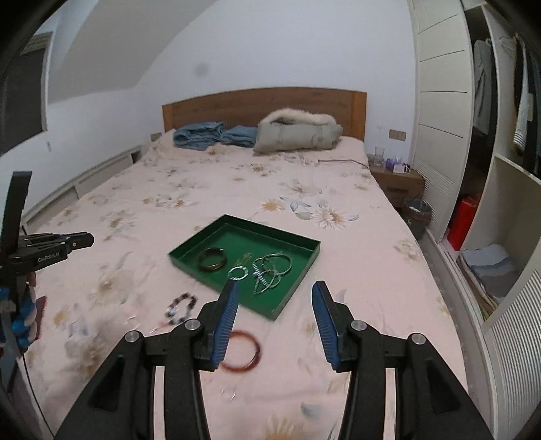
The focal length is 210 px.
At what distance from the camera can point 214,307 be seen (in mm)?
92

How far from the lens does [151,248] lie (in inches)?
20.24

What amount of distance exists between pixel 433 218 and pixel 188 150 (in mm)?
1867

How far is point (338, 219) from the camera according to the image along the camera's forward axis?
0.623m

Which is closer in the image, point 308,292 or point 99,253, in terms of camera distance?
point 308,292

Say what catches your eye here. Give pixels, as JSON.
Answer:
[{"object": "dark green bangle", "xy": [212, 259]}, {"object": "amber bangle", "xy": [241, 352]}, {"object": "twisted silver ring bracelet", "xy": [238, 272]}, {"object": "dark beaded bracelet", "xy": [180, 306]}, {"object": "green tray", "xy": [304, 267]}]

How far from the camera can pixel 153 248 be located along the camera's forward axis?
20.34 inches

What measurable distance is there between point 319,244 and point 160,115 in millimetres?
2143

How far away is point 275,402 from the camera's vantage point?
22.0cm

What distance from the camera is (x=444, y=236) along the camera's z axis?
1129 millimetres

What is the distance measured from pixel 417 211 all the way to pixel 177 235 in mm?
1468

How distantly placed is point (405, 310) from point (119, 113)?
2.593 meters

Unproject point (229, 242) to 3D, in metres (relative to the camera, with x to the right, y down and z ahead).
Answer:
(-0.120, 0.031, 0.543)

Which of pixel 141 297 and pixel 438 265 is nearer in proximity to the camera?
pixel 141 297

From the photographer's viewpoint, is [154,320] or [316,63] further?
[316,63]

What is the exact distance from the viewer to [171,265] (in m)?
0.463

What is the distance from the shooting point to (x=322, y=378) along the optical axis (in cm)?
24.6

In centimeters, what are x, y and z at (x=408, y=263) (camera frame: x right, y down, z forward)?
(32.8, 8.0, 43.6)
